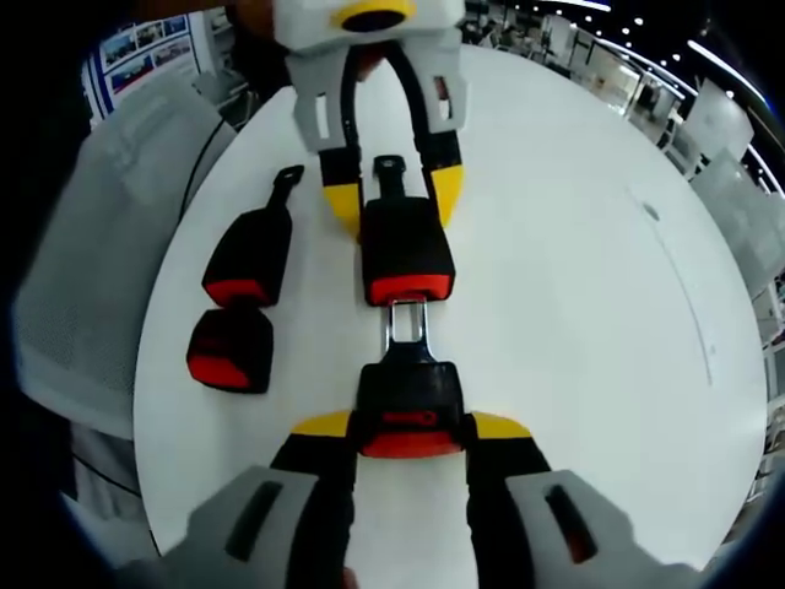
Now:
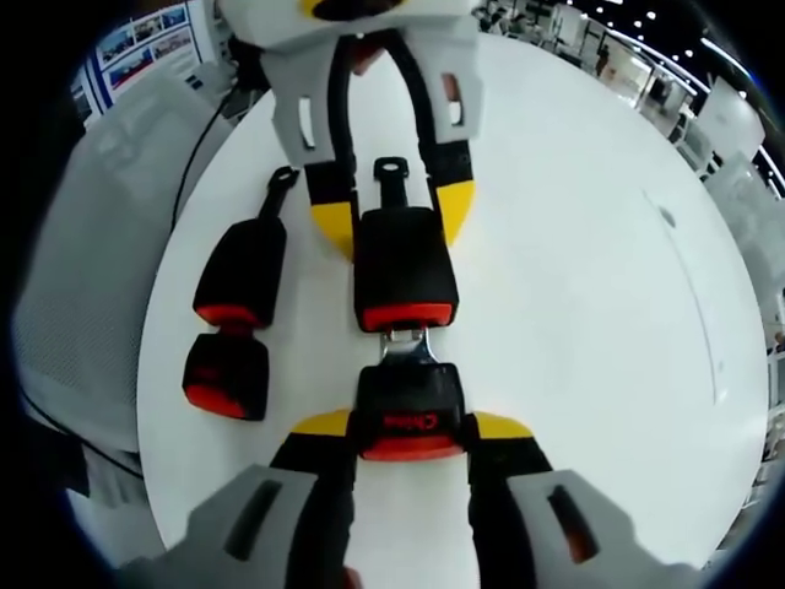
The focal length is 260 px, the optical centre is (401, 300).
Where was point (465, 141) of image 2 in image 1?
[454, 131]
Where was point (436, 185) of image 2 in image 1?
[430, 170]
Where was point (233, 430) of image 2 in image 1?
[234, 407]
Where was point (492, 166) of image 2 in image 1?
[484, 164]
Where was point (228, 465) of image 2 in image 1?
[225, 449]
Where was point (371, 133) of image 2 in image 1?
[370, 133]
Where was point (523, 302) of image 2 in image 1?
[516, 281]
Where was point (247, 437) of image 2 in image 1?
[247, 414]
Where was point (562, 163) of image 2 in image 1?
[551, 162]
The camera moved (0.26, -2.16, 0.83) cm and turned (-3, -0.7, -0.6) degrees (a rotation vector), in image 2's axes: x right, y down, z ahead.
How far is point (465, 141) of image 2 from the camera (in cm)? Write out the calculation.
Same point in image 1: (454, 131)
Lens distortion: too large to triangulate
Estimated depth ≈ 10.6 cm
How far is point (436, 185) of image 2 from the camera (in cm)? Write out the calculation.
Same point in image 1: (430, 170)
Lens distortion: too large to triangulate
Estimated depth ≈ 12.1 cm
